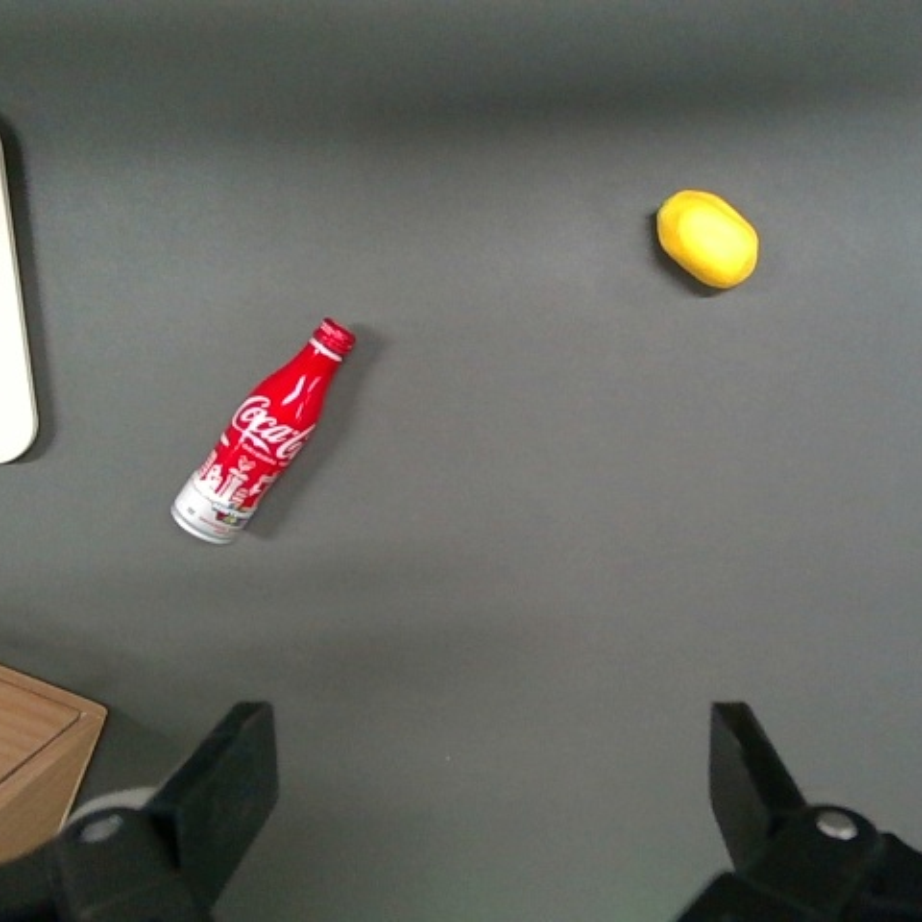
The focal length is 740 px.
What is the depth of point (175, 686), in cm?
62.1
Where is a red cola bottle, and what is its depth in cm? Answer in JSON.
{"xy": [262, 435], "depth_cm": 52.7}
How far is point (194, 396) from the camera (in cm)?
58.1
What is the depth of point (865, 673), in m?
0.642
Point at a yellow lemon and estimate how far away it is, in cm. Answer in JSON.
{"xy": [705, 239], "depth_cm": 52.8}
